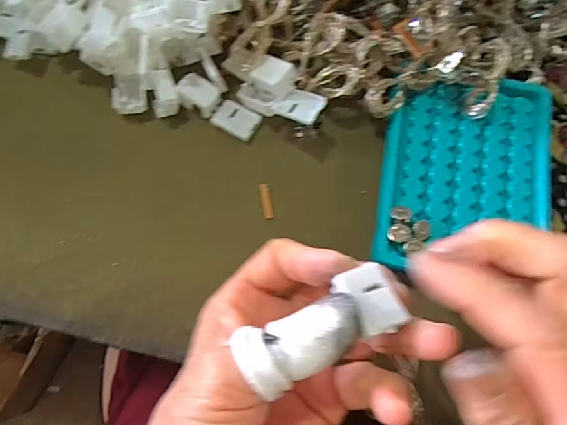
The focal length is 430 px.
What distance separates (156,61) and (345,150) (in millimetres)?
132

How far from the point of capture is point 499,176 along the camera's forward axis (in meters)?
0.263

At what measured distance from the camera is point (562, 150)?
27.3 cm

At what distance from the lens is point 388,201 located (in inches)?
10.04

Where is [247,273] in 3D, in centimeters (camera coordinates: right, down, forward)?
(-1.7, 2.9, 20.1)

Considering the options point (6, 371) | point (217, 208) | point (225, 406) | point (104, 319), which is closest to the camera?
point (225, 406)

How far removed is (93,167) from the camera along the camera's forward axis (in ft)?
0.863

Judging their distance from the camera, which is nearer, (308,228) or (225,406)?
(225,406)

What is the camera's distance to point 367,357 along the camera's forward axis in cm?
19.5

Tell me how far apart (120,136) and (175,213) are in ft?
0.206

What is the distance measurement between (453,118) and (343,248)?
10.7 centimetres

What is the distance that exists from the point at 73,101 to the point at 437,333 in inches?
9.99

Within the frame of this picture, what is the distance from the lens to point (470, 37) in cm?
28.0

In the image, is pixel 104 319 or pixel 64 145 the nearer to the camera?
pixel 104 319

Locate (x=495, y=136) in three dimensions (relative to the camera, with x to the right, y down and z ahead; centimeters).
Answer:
(13.1, -4.7, 27.1)

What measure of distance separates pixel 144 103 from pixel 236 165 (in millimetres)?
72

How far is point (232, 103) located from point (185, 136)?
37mm

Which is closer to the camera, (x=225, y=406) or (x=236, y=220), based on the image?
(x=225, y=406)

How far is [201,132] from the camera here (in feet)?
0.903

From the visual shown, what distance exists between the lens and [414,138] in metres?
0.267

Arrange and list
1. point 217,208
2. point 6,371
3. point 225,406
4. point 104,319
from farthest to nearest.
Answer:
point 6,371 > point 217,208 > point 104,319 > point 225,406

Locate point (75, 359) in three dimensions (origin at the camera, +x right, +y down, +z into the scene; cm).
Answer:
(-33.4, 23.5, 67.6)

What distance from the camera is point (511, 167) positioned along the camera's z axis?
26.5 centimetres
